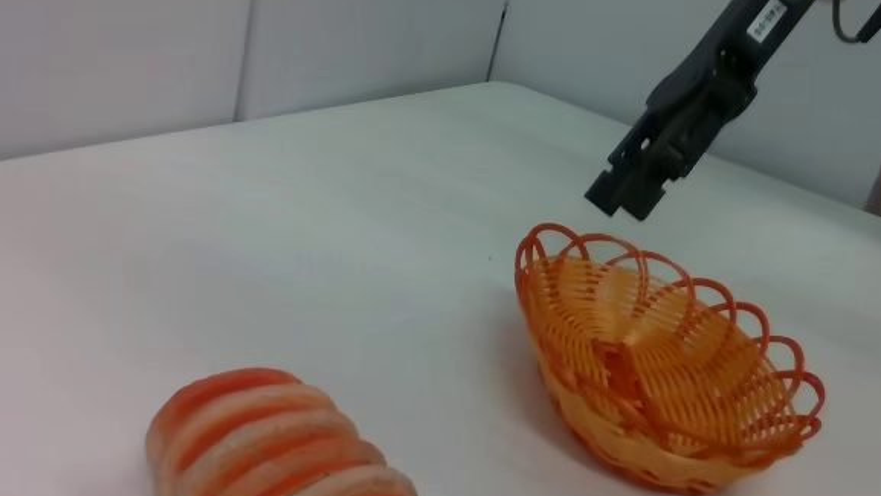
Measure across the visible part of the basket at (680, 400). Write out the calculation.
True span ~ 12.2 cm
Opposite edges: (522, 307), (802, 443)
Span in the image = sqrt((802 - 522)**2 + (443 - 307)**2) = 311 px
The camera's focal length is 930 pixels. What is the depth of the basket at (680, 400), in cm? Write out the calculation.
Depth = focal length * true span / span in the image = 930 * 12.2 / 311 = 36.5 cm
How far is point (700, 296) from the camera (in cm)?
53.3
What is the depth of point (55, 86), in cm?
48.3
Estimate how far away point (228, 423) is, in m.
0.266
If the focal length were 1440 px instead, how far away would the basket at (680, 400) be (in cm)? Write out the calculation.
Depth = focal length * true span / span in the image = 1440 * 12.2 / 311 = 56.5 cm
